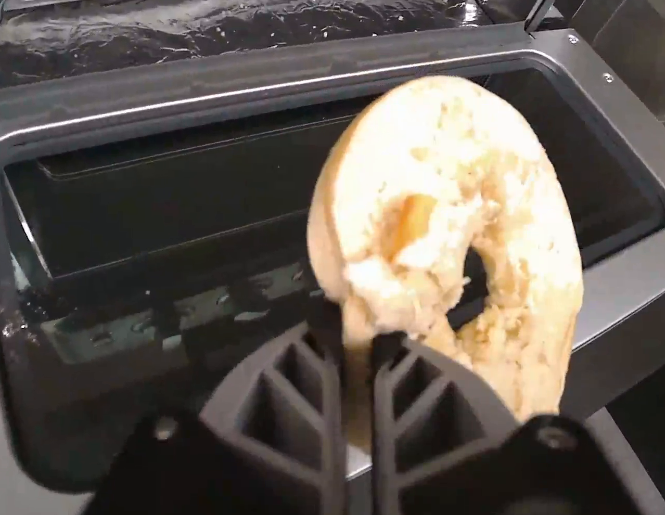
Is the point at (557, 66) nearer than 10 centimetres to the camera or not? no
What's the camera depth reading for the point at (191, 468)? roughly 7.5 centimetres
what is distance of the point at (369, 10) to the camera roughly 31.5 centimetres
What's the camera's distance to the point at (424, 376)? roughly 9.6 centimetres
